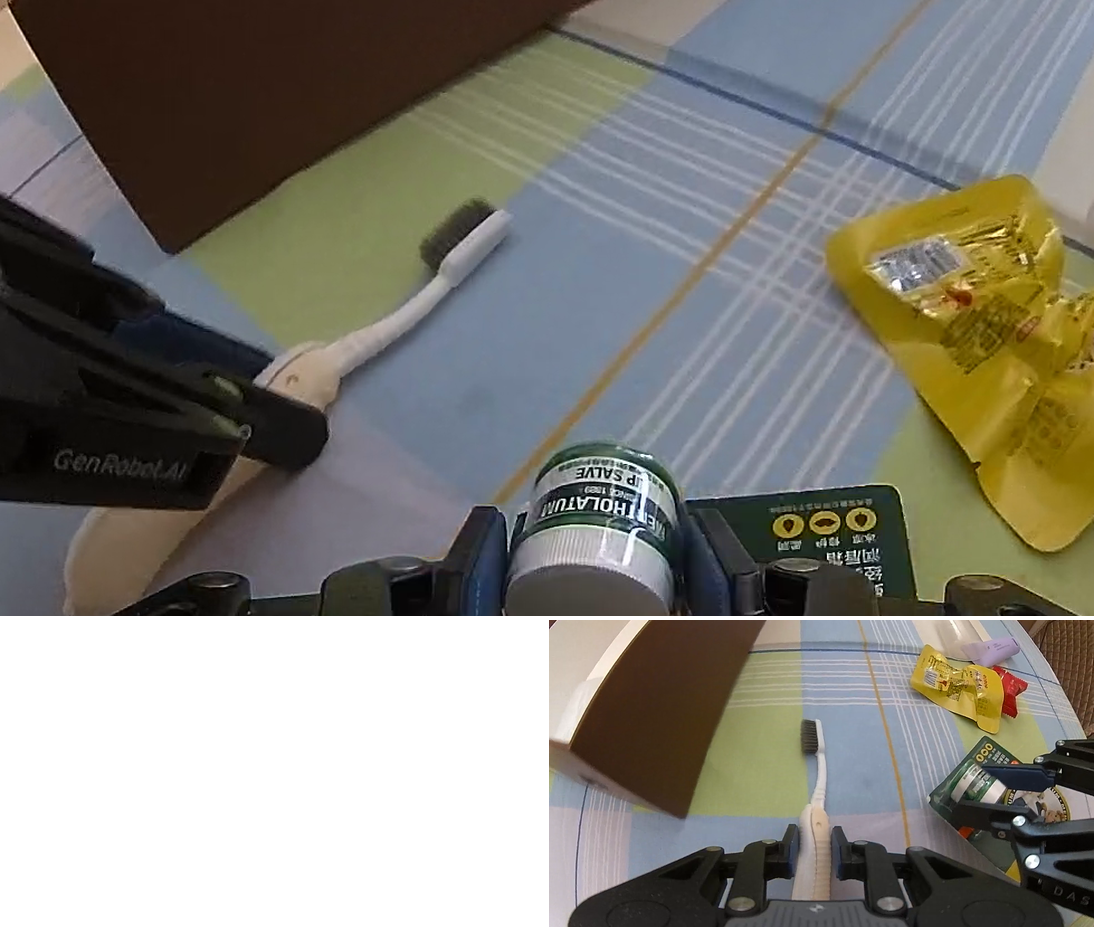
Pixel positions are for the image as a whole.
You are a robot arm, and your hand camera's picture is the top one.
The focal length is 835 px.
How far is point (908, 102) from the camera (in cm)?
29.1
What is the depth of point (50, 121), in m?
0.350
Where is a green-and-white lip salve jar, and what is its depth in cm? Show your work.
Position in the image: (597, 538)
Opposite edges: (515, 536), (680, 567)
Apparent span = sqrt((680 - 515)^2 + (567 - 536)^2) = 168 px
Physical span: about 2.4 cm
Depth = focal length * physical span / apparent span = 835 * 2.4 / 168 = 11.9 cm
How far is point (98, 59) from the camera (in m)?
0.219
